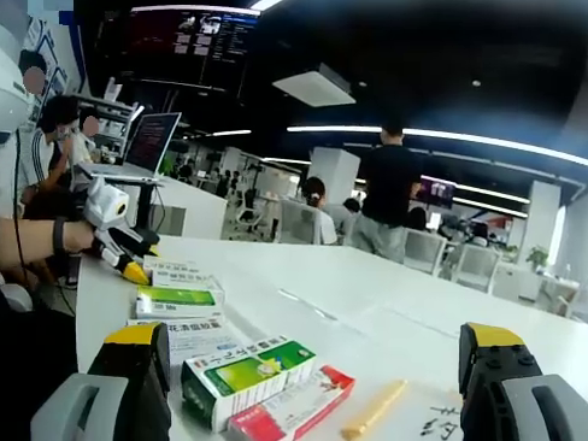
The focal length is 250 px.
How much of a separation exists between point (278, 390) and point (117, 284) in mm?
314

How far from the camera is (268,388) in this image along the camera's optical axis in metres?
0.183

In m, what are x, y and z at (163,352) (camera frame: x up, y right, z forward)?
(-0.055, -0.056, 0.086)

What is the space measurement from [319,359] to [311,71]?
335.3 cm

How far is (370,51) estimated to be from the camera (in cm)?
243.5

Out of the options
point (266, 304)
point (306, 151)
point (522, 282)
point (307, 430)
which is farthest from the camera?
point (306, 151)

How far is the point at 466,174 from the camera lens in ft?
14.268

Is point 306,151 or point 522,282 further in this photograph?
point 306,151

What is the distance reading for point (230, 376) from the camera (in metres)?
0.172

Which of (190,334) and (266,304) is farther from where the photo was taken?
(266,304)

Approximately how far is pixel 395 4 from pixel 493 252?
8.938 feet

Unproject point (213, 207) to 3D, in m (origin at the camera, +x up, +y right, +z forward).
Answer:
(0.109, -0.710, 2.184)

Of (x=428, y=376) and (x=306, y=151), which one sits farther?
(x=306, y=151)

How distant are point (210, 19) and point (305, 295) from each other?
964mm

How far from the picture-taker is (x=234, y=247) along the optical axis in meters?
0.786

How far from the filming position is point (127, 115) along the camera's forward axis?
3502 millimetres

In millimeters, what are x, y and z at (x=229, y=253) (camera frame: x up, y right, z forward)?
(-95, -184, 709)

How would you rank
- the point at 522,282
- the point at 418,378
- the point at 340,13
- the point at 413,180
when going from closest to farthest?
the point at 418,378
the point at 413,180
the point at 340,13
the point at 522,282

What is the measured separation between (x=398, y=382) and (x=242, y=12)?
1.079 metres

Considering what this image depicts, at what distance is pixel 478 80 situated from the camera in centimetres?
211.0

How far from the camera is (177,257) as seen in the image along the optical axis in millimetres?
553

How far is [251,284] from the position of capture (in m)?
0.522

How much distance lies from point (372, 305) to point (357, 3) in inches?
100.46
